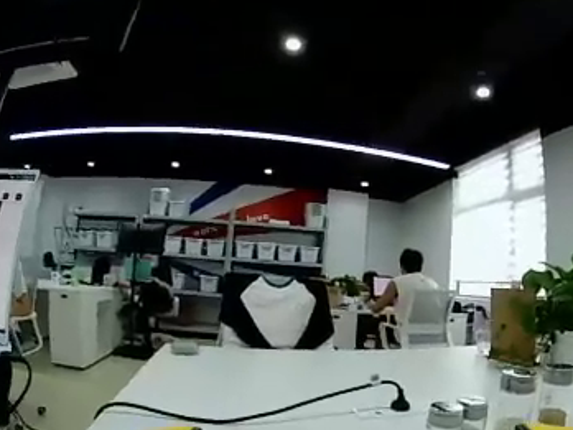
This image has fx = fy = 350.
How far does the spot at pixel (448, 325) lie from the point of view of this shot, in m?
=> 2.711 metres or so.
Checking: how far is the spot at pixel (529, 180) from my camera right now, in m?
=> It's about 2.861 metres away.
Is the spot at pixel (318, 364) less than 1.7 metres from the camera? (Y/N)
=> Y
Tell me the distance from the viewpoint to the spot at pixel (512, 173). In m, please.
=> Around 3.139 metres.
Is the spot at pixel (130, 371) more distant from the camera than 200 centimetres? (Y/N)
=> Y
